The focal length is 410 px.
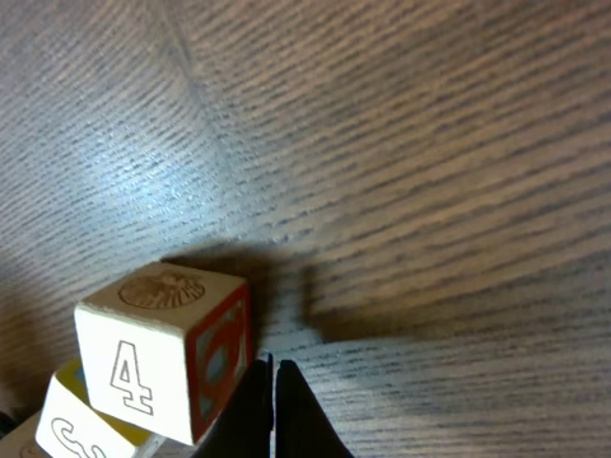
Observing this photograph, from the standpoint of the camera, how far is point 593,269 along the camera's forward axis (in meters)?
0.080

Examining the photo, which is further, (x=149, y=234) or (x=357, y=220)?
(x=149, y=234)

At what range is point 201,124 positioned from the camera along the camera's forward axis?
0.098 m

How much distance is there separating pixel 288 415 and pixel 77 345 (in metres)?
0.107

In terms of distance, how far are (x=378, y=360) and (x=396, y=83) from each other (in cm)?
6.3

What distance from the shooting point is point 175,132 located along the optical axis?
0.102 m

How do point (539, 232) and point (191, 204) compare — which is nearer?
point (539, 232)

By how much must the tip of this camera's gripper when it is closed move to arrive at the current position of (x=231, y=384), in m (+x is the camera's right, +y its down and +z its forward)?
(-0.011, 0.005, 0.008)

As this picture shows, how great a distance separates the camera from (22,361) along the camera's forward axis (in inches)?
6.08

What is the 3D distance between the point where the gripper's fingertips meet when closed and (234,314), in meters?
0.017

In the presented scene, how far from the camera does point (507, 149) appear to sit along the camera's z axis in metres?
0.079

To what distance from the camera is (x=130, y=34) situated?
0.098m

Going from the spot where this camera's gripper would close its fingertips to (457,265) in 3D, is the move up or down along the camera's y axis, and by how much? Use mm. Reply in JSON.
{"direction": "up", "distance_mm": 27}

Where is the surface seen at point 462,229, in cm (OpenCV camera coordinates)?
(3.2, 0.0, 8.6)

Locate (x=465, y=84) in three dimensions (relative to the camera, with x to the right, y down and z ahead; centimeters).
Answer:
(2.9, -2.7, 7.8)

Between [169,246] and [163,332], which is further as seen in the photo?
[169,246]

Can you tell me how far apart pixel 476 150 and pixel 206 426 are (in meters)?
0.083

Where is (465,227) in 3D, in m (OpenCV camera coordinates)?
(0.032, 0.000, 0.086)

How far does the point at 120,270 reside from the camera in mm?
121

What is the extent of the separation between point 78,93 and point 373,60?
8.0 cm

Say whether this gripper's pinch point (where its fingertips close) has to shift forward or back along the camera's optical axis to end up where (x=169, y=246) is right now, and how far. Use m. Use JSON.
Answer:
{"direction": "forward", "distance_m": 0.018}

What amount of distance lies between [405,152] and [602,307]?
0.047 meters

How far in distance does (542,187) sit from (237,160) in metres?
0.064

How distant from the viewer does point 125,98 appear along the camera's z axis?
4.08 inches

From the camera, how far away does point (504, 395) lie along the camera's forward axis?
0.093 meters
